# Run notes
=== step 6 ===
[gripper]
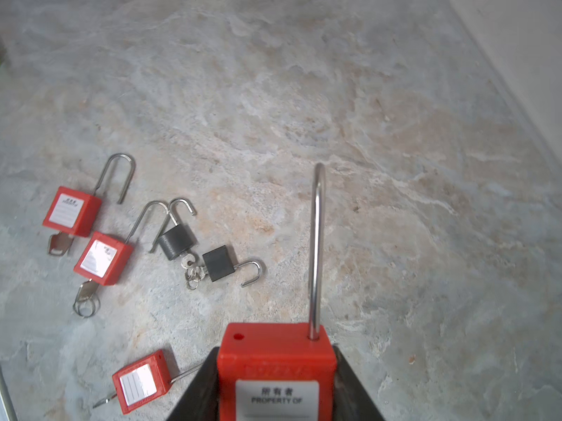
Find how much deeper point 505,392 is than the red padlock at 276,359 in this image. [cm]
20.7 cm more distance.

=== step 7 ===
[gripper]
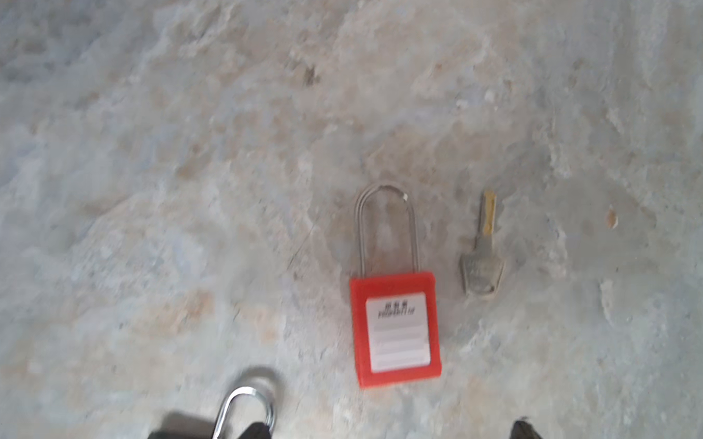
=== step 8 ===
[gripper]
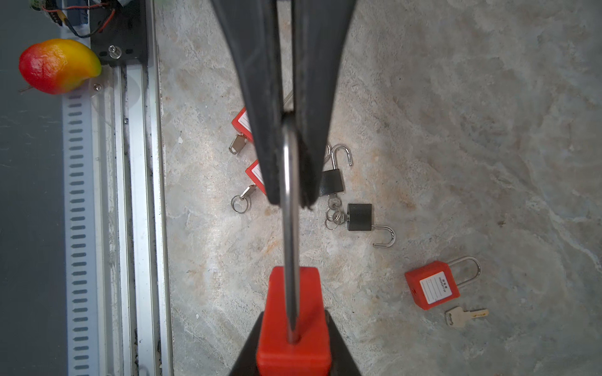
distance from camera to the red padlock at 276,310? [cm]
Depth: 7.1 cm.

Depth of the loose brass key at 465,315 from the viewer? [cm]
Estimated at 26.8 cm.

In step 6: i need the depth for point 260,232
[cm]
That's 28.9 cm.

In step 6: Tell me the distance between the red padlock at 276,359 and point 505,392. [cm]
Around 37.0 cm.

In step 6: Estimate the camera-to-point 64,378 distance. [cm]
It's about 23.4 cm away.

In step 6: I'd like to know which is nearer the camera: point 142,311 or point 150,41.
Point 142,311, by the look of it.

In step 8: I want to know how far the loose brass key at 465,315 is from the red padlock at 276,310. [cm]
Around 31.1 cm, point to point.

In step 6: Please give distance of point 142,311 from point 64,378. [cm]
My estimate is 10.2 cm.

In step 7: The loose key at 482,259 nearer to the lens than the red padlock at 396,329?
No.

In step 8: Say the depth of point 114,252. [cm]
Maybe 26.0 cm.

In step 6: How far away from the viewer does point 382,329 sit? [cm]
28.0 cm, roughly.

